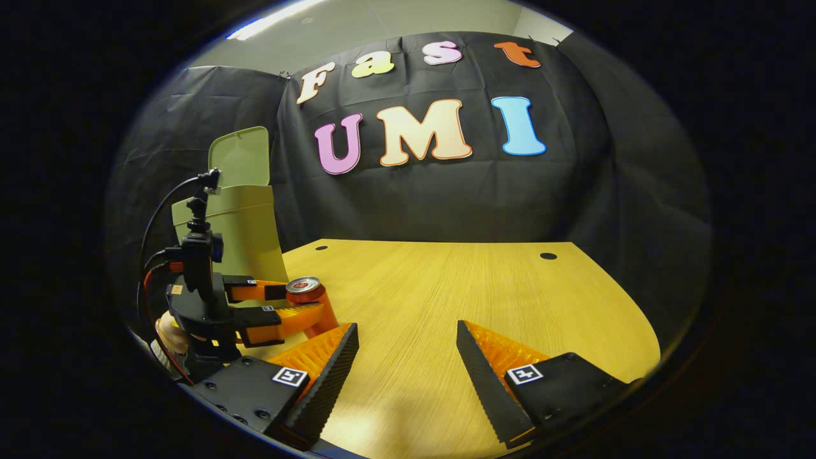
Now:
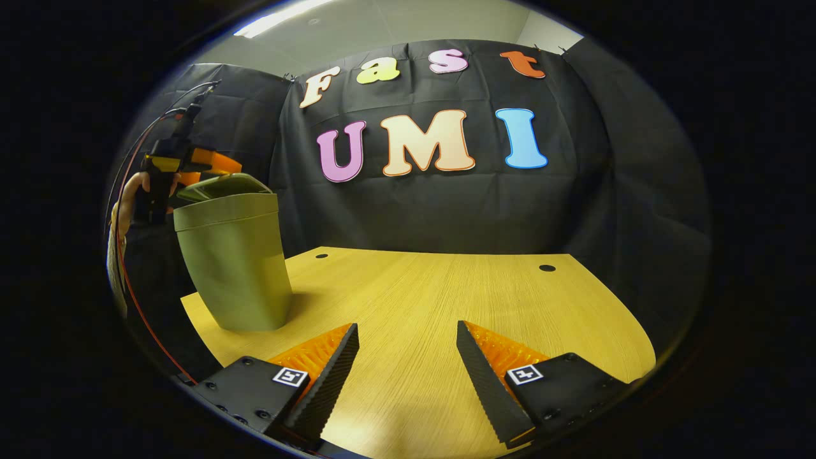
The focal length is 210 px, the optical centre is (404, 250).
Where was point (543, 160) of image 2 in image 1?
[541, 147]
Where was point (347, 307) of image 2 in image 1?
[343, 297]
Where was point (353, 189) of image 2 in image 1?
[351, 180]
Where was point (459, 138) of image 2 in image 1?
[455, 127]
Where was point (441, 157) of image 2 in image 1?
[438, 146]
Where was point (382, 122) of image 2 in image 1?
[378, 114]
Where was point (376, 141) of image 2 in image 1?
[373, 133]
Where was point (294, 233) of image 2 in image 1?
[295, 226]
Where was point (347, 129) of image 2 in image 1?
[343, 122]
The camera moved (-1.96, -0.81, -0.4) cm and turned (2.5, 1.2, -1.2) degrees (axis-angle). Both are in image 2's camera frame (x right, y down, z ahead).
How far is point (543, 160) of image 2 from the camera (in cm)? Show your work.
In image 1: (541, 147)
Lens distortion: too large to triangulate
Depth by eye: about 53.9 cm
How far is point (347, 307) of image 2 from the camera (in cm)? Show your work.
In image 1: (343, 297)
Lens distortion: too large to triangulate
Depth by eye: about 41.3 cm
